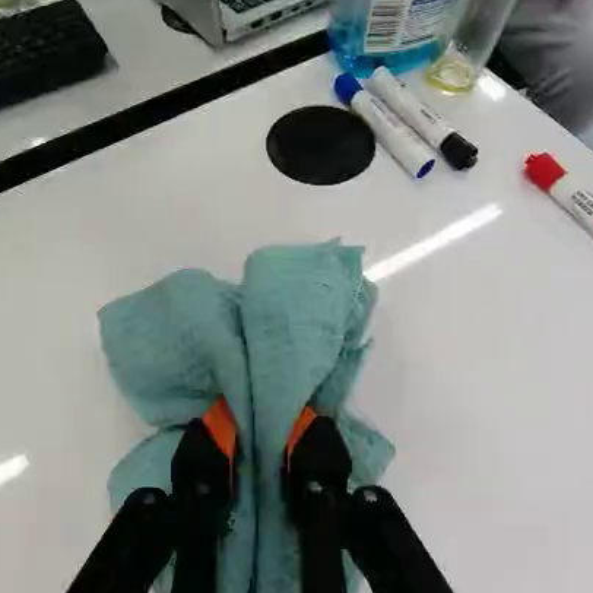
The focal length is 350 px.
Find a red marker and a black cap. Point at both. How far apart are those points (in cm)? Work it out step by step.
Red marker: pixel (544, 168), depth ≈ 26.0 cm
Black cap: pixel (459, 152), depth ≈ 26.7 cm
Gap in the image plane ≈ 6.4 cm
Depth gap = 26.7 - 26.0 = 0.7 cm
Straight-line distance = √(gap in the image plane² + depth gap²) = √(6.4² + 0.7²) = 6.4 cm
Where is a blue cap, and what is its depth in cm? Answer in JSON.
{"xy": [345, 83], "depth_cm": 29.5}
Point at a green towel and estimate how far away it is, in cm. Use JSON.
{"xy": [270, 342], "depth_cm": 13.4}
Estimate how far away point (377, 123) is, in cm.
28.1
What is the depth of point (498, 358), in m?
0.22
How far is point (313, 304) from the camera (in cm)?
13.8
